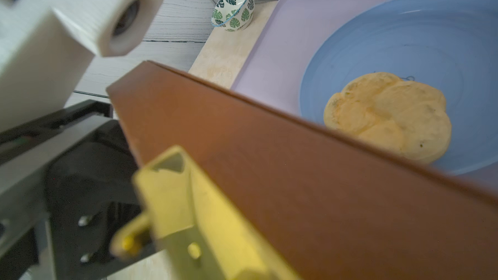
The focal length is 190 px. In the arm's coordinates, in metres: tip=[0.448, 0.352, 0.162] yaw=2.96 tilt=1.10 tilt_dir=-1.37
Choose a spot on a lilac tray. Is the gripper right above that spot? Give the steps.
Lilac tray: at (316, 8)
Spot straight below the gripper: (326, 235)
Offset right in the image ≈ 0.044 m, after correcting for the viewing angle (in raw pixels, the point is left of the landing spot)
Offset up in the image ≈ 0.317 m
Image right, in the arm's axes = (cos(yaw), sin(yaw)) = (cos(2.96), sin(2.96)) = (-0.984, 0.181)
Image up, in the arm's axes = (-sin(yaw), cos(yaw)) = (-0.181, -0.984)
Move = offset right * image right + offset up * image up = 0.044 * (-0.984, 0.181) + 0.317 * (-0.181, -0.984) = (-0.101, -0.304) m
Target = tip + move = (0.448, 0.352) + (-0.101, -0.304) = (0.347, 0.048) m
Distance to move = sqrt((-0.101)^2 + (-0.304)^2) = 0.320 m
Lined up (within 0.02 m)? 0.320 >= 0.02, so no
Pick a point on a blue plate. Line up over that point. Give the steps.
Blue plate: at (438, 37)
Spot straight below the gripper: (326, 235)
Offset right in the image ≈ 0.145 m
Offset up in the image ≈ 0.167 m
Image right, in the arm's axes = (cos(yaw), sin(yaw)) = (cos(2.96), sin(2.96)) = (-0.984, 0.181)
Image up, in the arm's axes = (-sin(yaw), cos(yaw)) = (-0.181, -0.984)
Move = offset right * image right + offset up * image up = 0.145 * (-0.984, 0.181) + 0.167 * (-0.181, -0.984) = (-0.173, -0.138) m
Target = tip + move = (0.448, 0.352) + (-0.173, -0.138) = (0.275, 0.214) m
Distance to move = sqrt((-0.173)^2 + (-0.138)^2) = 0.221 m
Lined up already (within 0.02 m)? 0.221 >= 0.02, so no
